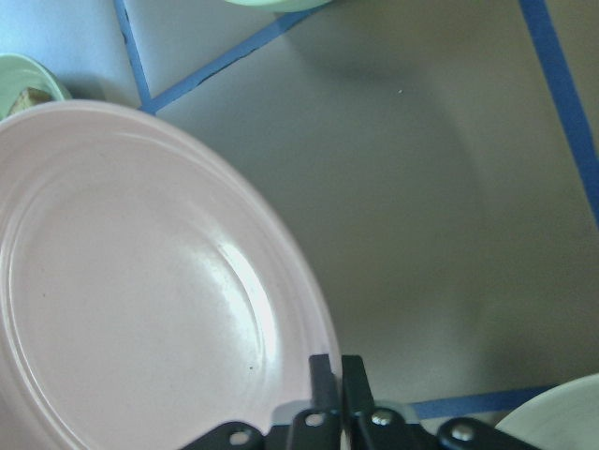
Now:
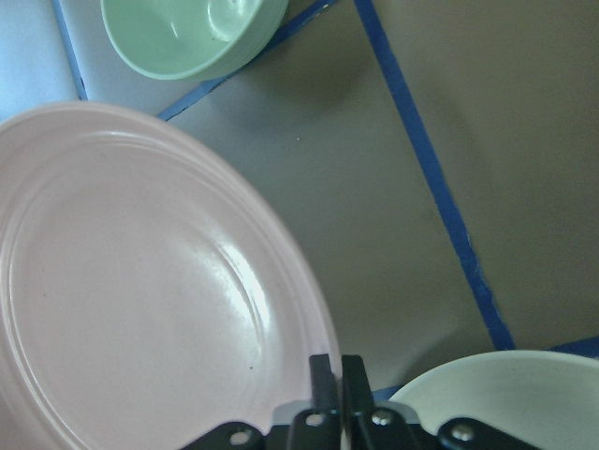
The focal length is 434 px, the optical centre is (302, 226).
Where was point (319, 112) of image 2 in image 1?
[431, 58]
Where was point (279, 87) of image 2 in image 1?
[379, 26]
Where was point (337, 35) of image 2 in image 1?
out of view
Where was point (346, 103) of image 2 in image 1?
[469, 49]
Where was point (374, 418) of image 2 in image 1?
on the gripper
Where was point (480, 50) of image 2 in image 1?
out of view
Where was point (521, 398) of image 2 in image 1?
out of view
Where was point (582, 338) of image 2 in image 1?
out of view
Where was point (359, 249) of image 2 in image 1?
[471, 229]
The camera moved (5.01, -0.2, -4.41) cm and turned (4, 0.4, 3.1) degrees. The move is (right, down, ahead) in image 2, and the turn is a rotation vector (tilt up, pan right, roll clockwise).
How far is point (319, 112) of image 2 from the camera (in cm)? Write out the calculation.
In image 1: (431, 58)
Lens distortion: small
With the camera's turn undone = (431, 58) rotated by (-4, -0.4, -3.1) degrees = (416, 86)
Shift in x = 416 - 319 = 97 px
Pixels from centre = 416 - 302 = 114 px
Depth = (focal length * move right - pixels from centre * move ahead) / shift = (434 * 5.01 - 114 * (-4.41)) / 97 = (2174.34 - (-502.74)) / 97 = 2677.08 / 97 = 27.6 cm
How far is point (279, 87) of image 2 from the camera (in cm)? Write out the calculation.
In image 1: (379, 26)
Lens distortion: small
With the camera's turn undone = (379, 26) rotated by (-4, -0.4, -3.1) degrees = (364, 58)
Shift in x = 364 - 279 = 85 px
Pixels from centre = 364 - 302 = 62 px
Depth = (focal length * move right - pixels from centre * move ahead) / shift = (434 * 5.01 - 62 * (-4.41)) / 85 = (2174.34 - (-273.42)) / 85 = 2447.76 / 85 = 28.8 cm
